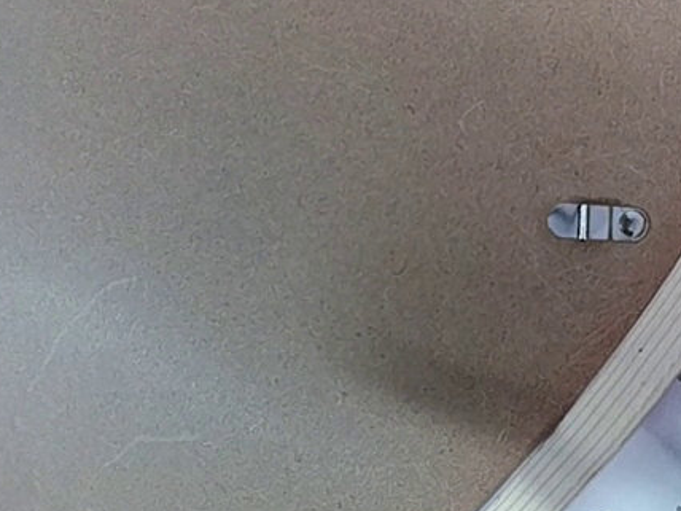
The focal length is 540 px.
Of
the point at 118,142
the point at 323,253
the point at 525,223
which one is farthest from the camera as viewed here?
the point at 118,142

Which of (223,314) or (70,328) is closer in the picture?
(223,314)

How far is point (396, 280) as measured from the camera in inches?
5.54

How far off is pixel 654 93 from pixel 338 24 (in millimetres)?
89

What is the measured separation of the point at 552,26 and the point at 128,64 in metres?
0.140

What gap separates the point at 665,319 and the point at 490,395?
4.7 centimetres

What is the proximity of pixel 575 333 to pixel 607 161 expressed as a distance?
0.140ft

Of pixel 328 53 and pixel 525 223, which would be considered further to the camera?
pixel 328 53

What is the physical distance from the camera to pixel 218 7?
16.4 centimetres

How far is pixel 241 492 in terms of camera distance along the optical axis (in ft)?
0.513

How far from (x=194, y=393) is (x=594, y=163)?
133 mm

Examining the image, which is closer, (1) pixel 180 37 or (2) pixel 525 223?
(2) pixel 525 223

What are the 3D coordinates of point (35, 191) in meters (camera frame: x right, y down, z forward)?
(-0.120, -0.026, 0.190)

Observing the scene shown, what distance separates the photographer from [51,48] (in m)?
0.187

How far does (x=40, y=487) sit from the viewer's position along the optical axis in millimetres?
188

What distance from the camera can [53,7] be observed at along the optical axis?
187 mm

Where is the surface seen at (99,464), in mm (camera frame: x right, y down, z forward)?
(-89, 75, 175)

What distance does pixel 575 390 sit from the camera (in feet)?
0.394

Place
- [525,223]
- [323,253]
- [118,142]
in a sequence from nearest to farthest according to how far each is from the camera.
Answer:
[525,223] < [323,253] < [118,142]

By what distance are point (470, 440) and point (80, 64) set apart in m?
0.187

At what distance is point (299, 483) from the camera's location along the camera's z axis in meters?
0.149

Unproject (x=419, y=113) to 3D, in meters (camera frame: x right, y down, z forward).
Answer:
(0.021, -0.038, 0.140)

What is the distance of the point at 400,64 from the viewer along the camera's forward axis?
0.142 m
